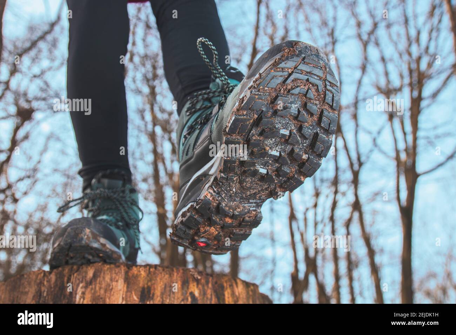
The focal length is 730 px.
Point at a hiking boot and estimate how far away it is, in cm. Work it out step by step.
Position in the image: (267, 135)
Opposite edges: (185, 246), (318, 49)
Size in pixels = sqrt((318 - 185)^2 + (246 - 49)^2) = 238 px
True size ≈ 25.0 cm
Depth = focal length * true size / size in pixels = 730 * 25.0 / 238 = 76.7 cm
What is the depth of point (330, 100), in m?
0.75
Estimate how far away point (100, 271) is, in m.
0.92
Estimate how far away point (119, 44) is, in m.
0.93
